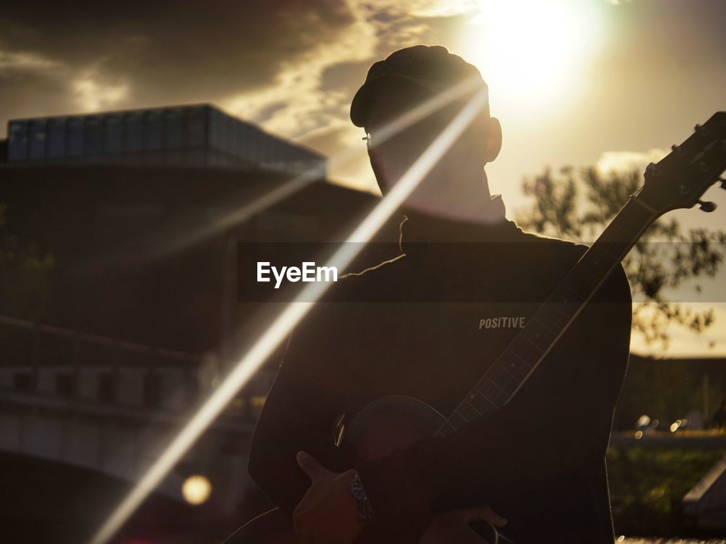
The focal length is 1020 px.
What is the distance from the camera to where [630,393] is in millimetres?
38404

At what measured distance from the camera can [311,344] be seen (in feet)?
9.19

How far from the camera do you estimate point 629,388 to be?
37.9m

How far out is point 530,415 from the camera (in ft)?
7.93

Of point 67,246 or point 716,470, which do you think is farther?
point 67,246

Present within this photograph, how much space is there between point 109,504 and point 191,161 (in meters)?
32.8

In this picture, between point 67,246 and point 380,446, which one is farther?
point 67,246

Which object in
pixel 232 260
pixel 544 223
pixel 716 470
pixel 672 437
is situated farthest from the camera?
pixel 232 260

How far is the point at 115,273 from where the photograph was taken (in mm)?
51371

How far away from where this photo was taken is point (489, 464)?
7.78 ft

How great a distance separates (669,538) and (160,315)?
115 ft

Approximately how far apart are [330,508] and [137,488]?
3237cm

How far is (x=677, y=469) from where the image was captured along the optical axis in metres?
26.1

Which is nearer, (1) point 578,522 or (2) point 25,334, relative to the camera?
(1) point 578,522

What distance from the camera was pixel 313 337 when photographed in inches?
110

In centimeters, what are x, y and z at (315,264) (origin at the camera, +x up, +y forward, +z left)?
(3, 354, 17)

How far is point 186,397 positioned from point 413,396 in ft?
105

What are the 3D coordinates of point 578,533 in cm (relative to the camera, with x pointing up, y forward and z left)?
(-65, 253, -54)

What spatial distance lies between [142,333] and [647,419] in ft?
83.8

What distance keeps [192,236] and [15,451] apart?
2639 cm

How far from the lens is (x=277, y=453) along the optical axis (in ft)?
8.85

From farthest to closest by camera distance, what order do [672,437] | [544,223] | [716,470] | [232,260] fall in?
[232,260]
[544,223]
[672,437]
[716,470]

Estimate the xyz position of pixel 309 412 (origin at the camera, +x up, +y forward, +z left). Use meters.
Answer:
(-0.38, 2.75, 0.15)
